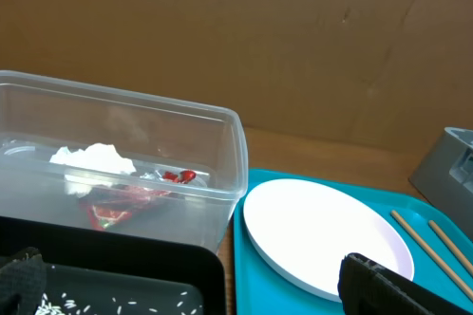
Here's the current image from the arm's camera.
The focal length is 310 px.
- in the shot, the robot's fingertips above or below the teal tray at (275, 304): above
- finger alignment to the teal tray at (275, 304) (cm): right: 7.5, down: 17.1
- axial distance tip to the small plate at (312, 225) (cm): 23.0
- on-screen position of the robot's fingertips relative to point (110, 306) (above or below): above
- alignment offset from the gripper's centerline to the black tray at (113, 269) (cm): left: 7.2, down: 14.2
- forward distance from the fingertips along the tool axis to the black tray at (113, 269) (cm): 13.3
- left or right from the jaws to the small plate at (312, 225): right
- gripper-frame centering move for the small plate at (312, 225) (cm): right: 14.4, down: 16.9
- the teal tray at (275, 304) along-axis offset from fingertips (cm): 12.1
